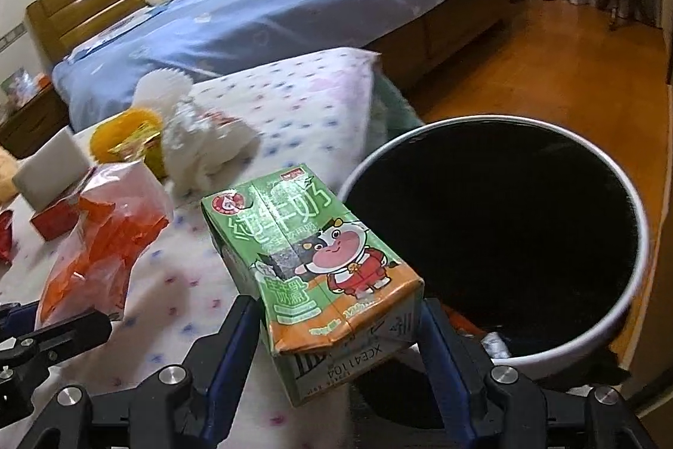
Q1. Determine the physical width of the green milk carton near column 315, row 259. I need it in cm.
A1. 4.0 cm.

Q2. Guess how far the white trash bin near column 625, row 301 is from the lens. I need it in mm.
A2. 134 mm.

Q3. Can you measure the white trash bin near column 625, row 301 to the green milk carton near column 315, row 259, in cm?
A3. 15.3 cm.

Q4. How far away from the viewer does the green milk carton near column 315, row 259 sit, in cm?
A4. 10.7 cm.

